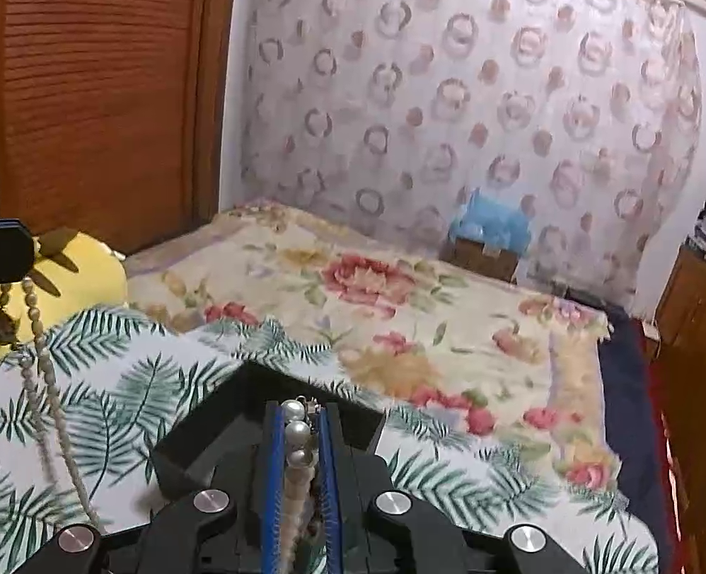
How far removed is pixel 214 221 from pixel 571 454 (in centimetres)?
126.1

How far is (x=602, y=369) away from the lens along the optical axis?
41.55 inches

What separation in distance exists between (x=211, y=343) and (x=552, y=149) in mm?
1744

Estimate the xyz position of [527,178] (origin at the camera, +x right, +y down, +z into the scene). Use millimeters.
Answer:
(841, -521, 1926)

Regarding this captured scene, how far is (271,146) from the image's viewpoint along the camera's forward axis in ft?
7.422

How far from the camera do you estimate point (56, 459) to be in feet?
0.924

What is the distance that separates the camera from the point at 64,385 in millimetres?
356

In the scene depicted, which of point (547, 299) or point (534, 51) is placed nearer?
point (547, 299)

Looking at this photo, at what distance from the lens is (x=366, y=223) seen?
2269mm

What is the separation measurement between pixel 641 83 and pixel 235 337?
79.03 inches

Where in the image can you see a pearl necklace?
(299,434)

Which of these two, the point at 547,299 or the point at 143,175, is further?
the point at 547,299

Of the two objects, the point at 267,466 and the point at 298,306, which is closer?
the point at 267,466

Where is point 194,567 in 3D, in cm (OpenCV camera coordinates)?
(-2.5, 4.6, 5.8)

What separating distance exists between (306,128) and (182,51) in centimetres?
107.6

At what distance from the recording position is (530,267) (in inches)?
80.66

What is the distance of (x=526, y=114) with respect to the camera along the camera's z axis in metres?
1.808

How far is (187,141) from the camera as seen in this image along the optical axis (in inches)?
51.37
